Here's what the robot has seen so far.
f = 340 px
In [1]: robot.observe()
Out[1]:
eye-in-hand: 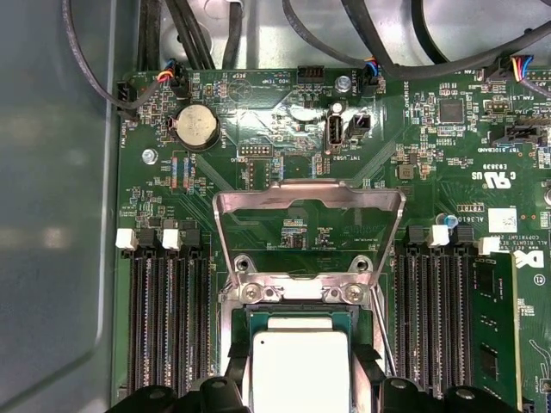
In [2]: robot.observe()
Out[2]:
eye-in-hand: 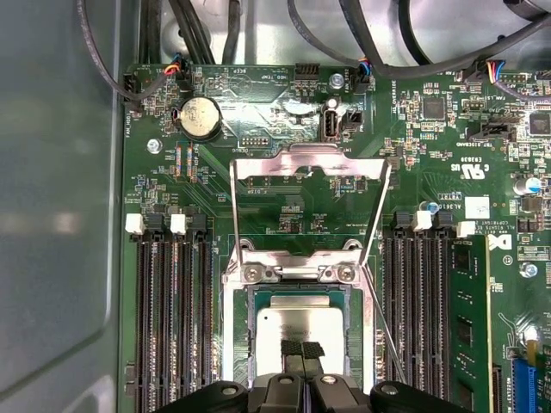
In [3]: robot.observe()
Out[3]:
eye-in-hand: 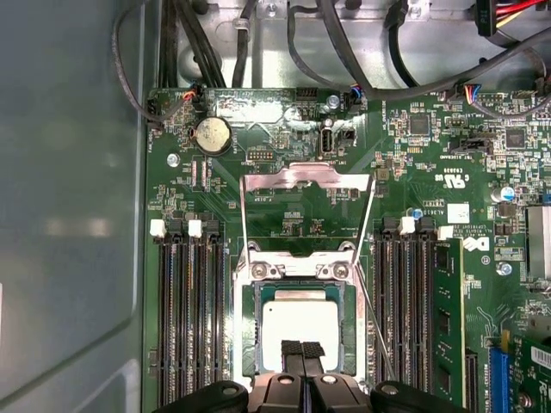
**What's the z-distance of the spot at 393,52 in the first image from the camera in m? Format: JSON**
{"result_m": 0.180}

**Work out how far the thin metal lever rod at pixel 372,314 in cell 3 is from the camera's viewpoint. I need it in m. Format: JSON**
{"result_m": 0.191}

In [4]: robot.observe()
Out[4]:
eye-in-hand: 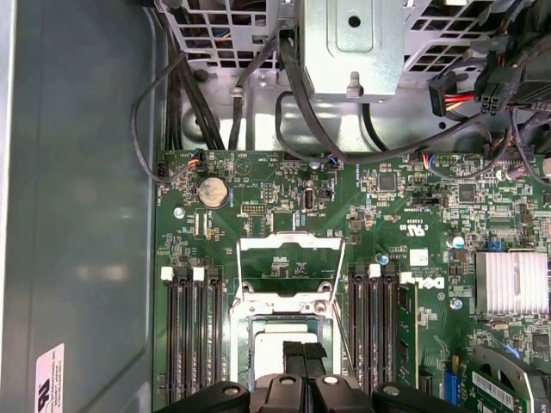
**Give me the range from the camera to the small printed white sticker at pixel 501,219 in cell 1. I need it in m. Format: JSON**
{"result_m": 0.159}

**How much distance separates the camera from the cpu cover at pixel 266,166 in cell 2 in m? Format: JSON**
{"result_m": 0.130}

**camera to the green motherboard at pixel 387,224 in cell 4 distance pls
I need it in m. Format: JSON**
{"result_m": 0.241}

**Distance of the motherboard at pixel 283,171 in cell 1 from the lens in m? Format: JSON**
{"result_m": 0.165}

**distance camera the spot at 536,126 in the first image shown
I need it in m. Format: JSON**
{"result_m": 0.149}

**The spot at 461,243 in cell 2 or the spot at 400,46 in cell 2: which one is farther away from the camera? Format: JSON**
{"result": "spot at 400,46 in cell 2"}

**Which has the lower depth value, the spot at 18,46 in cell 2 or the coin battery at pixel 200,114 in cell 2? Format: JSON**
{"result": "spot at 18,46 in cell 2"}

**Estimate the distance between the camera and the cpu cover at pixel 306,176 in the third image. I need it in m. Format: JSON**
{"result_m": 0.151}

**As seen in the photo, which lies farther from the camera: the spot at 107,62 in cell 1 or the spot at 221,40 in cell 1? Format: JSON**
{"result": "spot at 221,40 in cell 1"}

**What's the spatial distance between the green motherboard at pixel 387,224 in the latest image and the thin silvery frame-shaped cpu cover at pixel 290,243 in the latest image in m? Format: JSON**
{"result_m": 0.070}

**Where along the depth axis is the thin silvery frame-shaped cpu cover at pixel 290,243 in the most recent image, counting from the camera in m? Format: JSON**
{"result_m": 0.240}

